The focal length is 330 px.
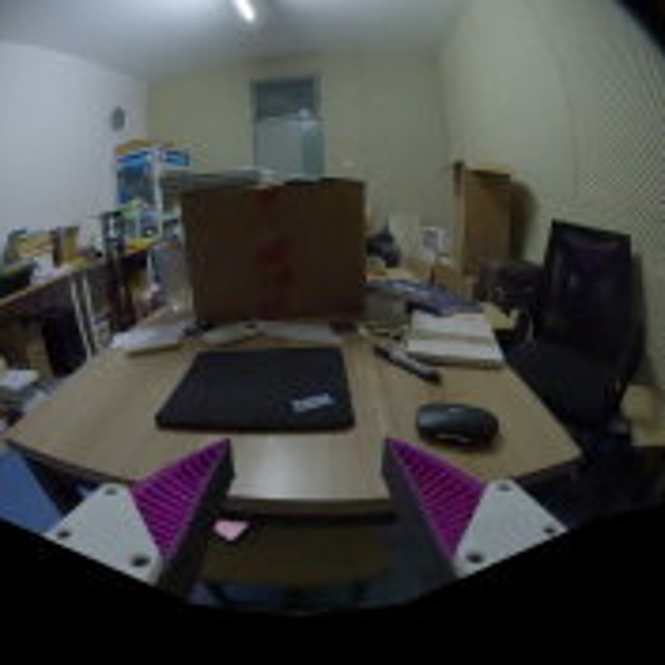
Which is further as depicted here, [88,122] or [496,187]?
[88,122]

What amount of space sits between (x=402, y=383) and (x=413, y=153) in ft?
12.438

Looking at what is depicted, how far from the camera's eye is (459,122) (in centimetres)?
281.9

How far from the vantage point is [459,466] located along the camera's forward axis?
309 millimetres

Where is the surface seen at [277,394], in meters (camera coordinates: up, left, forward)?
(-0.086, 0.074, 0.445)

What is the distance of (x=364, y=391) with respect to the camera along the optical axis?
0.461 metres

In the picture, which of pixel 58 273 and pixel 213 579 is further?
pixel 58 273

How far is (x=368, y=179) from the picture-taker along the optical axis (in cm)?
358.9

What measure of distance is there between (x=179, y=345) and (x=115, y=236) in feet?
8.285

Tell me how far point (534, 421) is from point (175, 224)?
363.8 cm

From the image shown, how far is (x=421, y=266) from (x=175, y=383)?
9.096ft

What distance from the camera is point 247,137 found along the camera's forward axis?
3431 mm

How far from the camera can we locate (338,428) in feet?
1.253

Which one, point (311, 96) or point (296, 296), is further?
point (311, 96)

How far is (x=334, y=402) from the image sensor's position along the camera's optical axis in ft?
1.403

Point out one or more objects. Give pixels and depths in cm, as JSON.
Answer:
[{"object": "wooden desk", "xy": [330, 455], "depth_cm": 33.8}, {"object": "dark mouse", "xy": [455, 425], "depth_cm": 34.1}, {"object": "black office chair", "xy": [579, 304], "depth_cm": 109.0}, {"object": "brown cardboard box", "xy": [273, 251], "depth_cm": 69.6}, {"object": "black mouse mat", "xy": [258, 387], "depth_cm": 46.0}]

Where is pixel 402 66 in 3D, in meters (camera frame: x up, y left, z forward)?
(3.242, -0.975, 2.999)

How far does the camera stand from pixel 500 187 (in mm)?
1878
